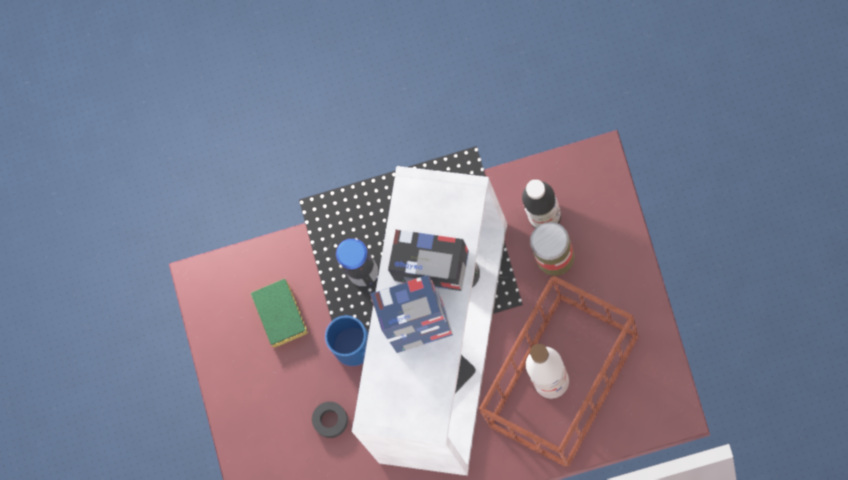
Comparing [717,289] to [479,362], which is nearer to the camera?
[479,362]

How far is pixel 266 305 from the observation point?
4806mm

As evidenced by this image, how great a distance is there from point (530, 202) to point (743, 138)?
3.308 ft

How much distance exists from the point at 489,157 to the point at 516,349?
1.060 m

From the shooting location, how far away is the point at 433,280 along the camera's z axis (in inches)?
175.01

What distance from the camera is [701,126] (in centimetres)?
556.7

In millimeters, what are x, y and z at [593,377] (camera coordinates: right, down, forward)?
(291, 236, 4723)

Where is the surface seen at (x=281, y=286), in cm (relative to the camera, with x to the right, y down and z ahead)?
(-24.9, 8.1, 481.1)

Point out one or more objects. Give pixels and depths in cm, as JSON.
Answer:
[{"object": "sponge", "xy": [279, 313], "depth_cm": 480.0}, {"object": "box", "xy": [428, 258], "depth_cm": 442.5}]

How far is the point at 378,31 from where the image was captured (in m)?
5.712

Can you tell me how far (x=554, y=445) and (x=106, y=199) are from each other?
58.90 inches

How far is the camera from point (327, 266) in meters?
4.836

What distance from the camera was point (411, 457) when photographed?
181.71 inches

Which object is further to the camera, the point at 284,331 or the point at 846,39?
the point at 846,39

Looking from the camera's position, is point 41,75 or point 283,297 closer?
point 283,297

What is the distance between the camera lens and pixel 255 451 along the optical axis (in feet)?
15.650

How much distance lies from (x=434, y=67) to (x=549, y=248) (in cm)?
109.3

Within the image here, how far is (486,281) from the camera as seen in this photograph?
187.97 inches
